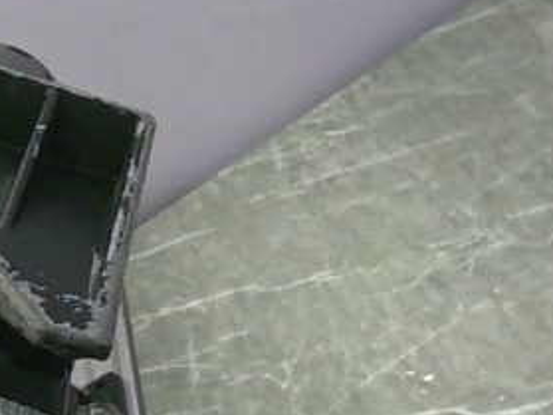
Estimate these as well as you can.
- Looking at this photo, is the point at column 100, row 28 or the point at column 405, row 314 farther from where the picture was taken?
- The point at column 100, row 28
- which one closer to camera, the point at column 250, row 185 or the point at column 4, row 205?
- The point at column 4, row 205
- Range to the point at column 244, row 44?
- 783 millimeters
- which is nearer, the point at column 359, row 378 or the point at column 179, row 104
- The point at column 359, row 378
- Straight-line distance, the point at column 179, row 104 to the point at column 250, row 185?
- 99 millimeters
